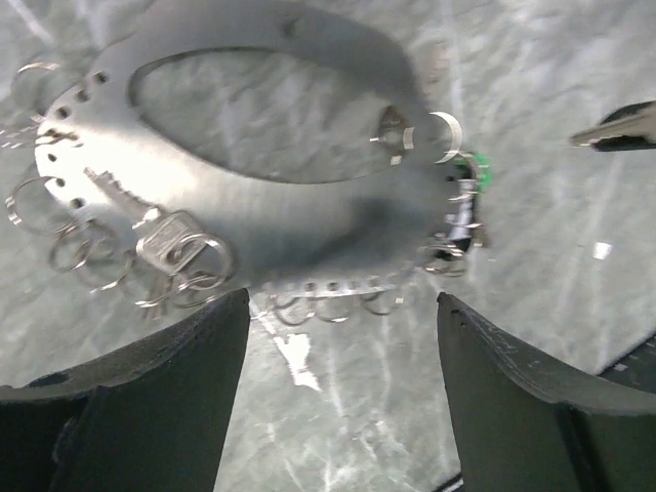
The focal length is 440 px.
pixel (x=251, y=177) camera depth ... 0.196 m
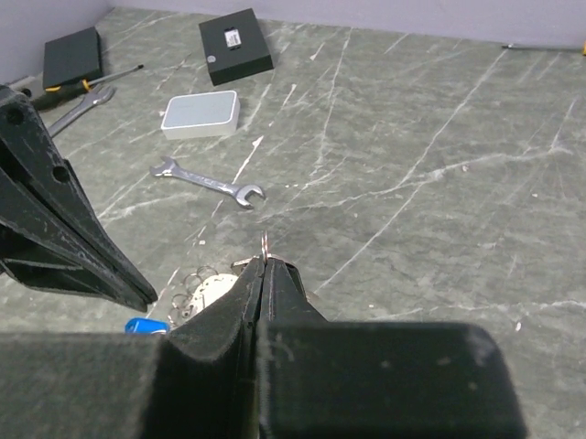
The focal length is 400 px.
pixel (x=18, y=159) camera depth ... 0.180 m
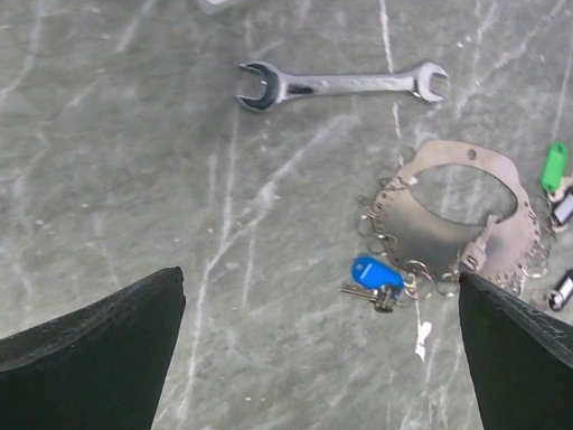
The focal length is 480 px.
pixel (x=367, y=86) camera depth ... 0.366 m
